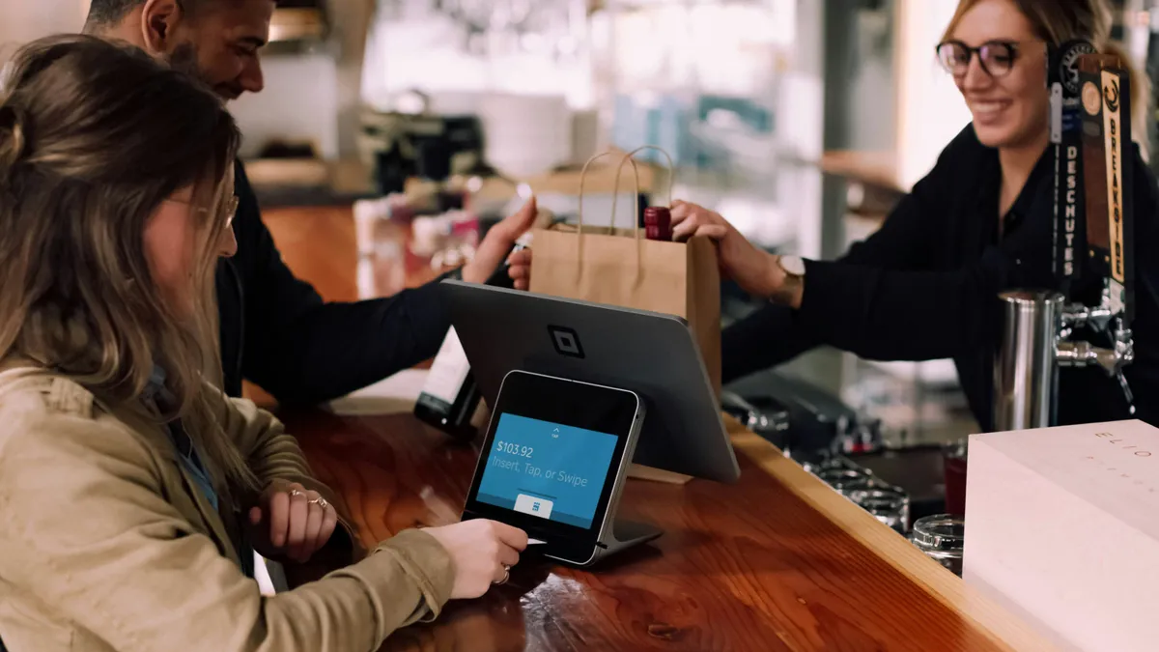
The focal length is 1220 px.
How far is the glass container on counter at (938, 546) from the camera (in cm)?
134.0
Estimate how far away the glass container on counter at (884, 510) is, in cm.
168.0
